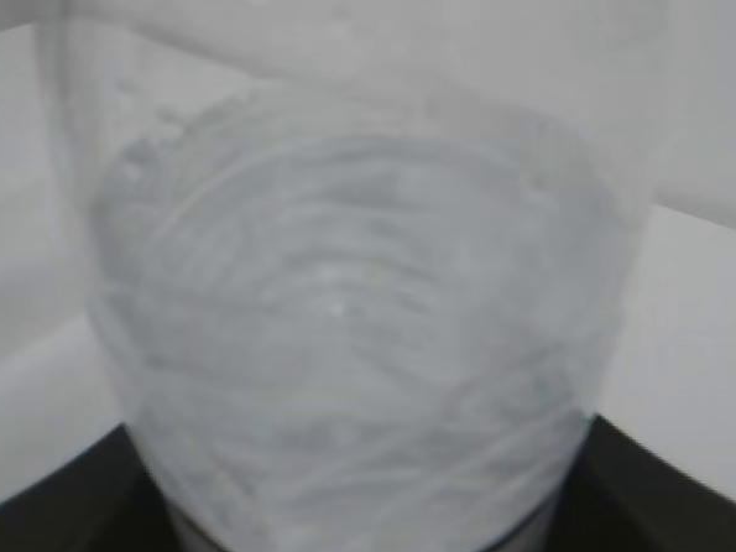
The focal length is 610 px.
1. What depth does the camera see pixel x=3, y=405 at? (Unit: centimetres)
31.6
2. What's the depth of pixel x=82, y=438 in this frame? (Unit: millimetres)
297
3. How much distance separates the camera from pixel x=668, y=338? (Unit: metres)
0.336
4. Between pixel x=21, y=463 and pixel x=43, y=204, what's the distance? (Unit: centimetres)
24.7
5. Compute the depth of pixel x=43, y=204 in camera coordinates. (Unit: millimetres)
469
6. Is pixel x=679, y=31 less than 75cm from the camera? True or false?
True
